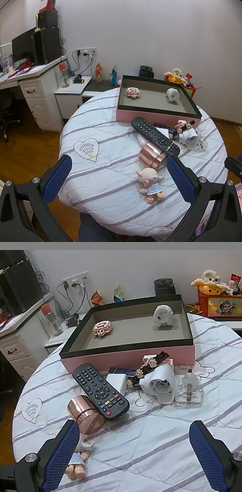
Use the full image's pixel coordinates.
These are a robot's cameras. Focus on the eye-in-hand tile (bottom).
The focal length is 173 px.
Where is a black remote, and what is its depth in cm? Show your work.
Pixel: (101, 391)
Edge pixels: (90, 399), (109, 383)
Size in pixels = sqrt((109 - 90)^2 + (399 - 383)^2) = 25 px
Physical size ≈ 4.3 cm
Distance from the camera = focal length * physical size / size in pixels = 173 * 4.3 / 25 = 29.8 cm
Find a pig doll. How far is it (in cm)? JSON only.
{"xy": [78, 462], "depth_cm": 21.6}
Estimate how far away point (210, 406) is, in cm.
24.9
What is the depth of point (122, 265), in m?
1.017
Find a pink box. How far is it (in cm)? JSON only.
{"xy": [128, 356], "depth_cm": 32.4}
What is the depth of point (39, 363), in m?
1.099
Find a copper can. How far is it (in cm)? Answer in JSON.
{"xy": [85, 414], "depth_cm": 25.0}
